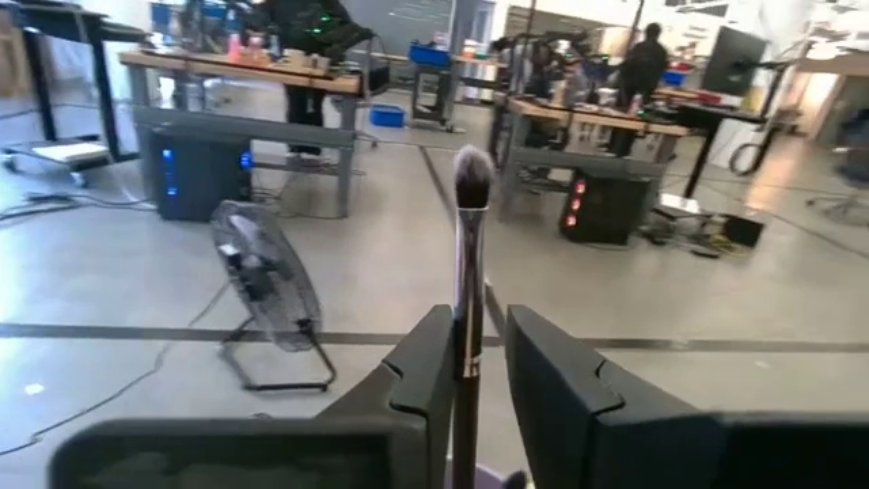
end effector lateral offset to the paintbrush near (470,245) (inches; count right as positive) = -0.2
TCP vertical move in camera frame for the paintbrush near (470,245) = up
